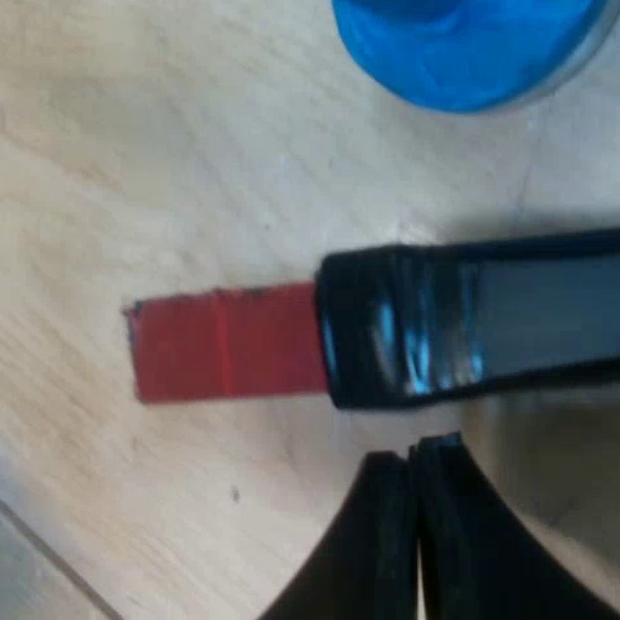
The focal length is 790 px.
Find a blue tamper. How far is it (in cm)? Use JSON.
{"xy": [448, 54], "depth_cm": 12.1}
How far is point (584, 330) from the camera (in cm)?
10.2
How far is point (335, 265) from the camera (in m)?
0.121
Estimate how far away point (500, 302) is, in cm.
10.7
